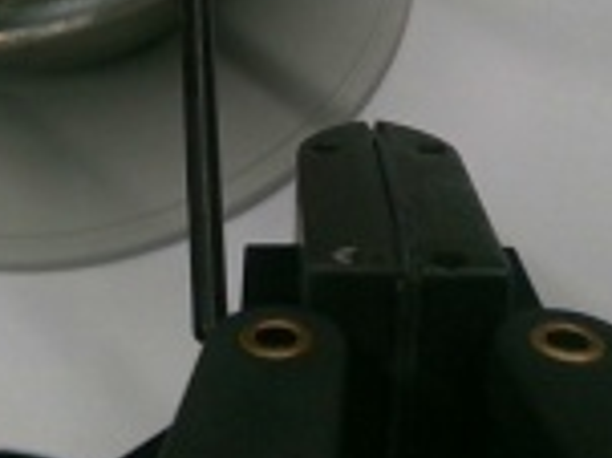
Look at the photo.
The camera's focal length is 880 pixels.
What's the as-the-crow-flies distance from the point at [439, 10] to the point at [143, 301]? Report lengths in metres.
About 0.094 m, straight-line.
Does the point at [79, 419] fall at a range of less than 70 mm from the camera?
No.
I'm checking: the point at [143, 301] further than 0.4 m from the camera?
No.
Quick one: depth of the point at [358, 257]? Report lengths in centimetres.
Maybe 7.9 cm.
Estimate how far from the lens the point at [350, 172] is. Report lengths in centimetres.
Approximately 9.5 cm.
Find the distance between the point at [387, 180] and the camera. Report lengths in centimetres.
9.3 cm from the camera.
